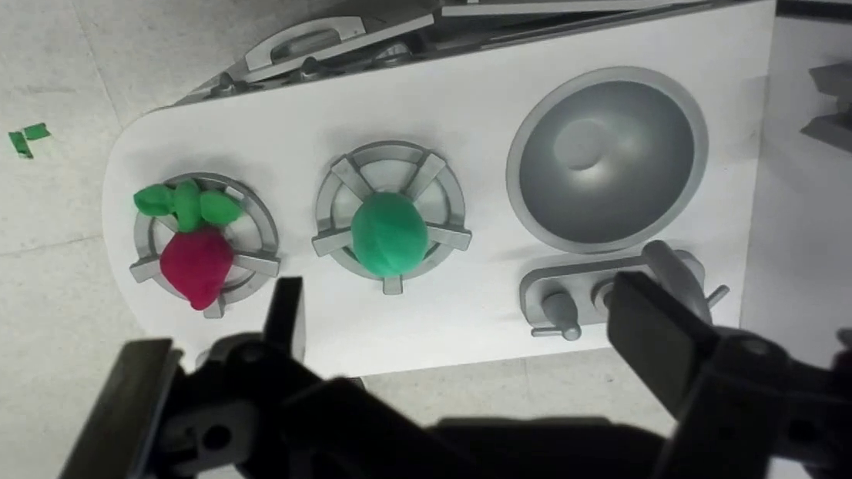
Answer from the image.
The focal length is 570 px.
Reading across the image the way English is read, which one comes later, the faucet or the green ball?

the faucet

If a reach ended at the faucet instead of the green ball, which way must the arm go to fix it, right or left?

left

